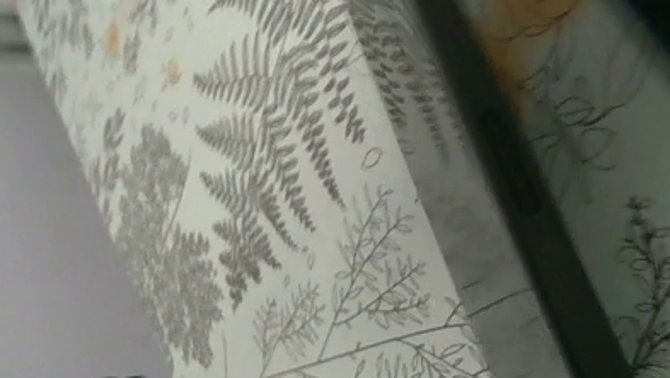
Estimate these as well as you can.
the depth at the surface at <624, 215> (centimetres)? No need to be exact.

About 14 centimetres from the camera.

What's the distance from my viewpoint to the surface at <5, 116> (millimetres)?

Looks like 486 millimetres.

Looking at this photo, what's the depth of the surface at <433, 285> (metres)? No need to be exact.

I'd estimate 0.19 metres.

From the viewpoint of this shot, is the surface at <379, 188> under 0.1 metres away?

Nope

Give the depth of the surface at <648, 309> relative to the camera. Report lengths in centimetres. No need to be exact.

That's 14 centimetres.

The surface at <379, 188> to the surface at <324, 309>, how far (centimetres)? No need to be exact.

It comes to 5 centimetres.

